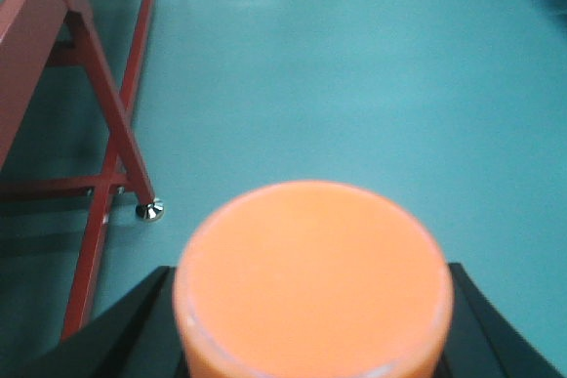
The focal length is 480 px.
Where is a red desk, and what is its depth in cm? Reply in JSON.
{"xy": [107, 111], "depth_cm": 114.7}
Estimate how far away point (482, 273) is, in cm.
123.3
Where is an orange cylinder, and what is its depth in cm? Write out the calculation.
Pixel: (312, 287)
Edge pixels: (173, 297), (453, 297)
Size in the image = 453 - 173 = 280 px
Actual size: about 4.9 cm
Distance = focal length * actual size / size in the image = 480 * 4.9 / 280 = 8.4 cm
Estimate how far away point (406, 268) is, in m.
0.089
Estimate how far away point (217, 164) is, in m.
1.535
